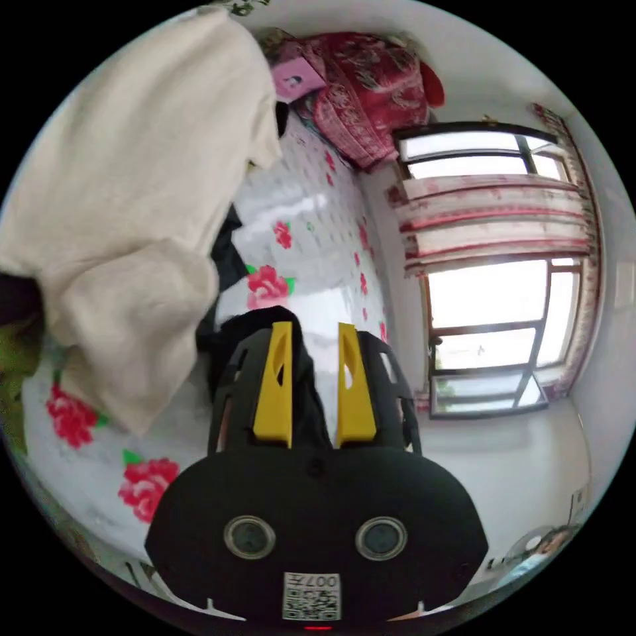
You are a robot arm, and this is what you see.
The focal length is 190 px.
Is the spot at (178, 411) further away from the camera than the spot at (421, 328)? nope
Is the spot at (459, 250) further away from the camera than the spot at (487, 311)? nope
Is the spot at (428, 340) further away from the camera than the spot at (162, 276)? yep
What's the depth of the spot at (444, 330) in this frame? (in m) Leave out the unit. 1.80
